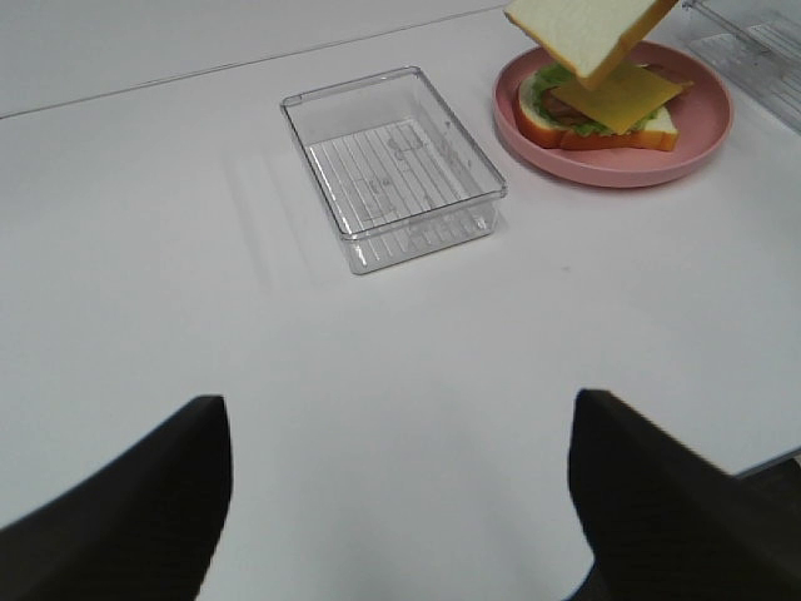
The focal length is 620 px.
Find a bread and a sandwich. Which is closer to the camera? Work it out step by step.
Bread: at (588, 36), depth ≈ 47.6 cm
Sandwich: at (591, 100), depth ≈ 55.3 cm
Compare the depths: 47.6 < 55.3
Closer: bread
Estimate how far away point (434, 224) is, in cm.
46.9
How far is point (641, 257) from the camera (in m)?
0.475
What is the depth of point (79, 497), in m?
0.081
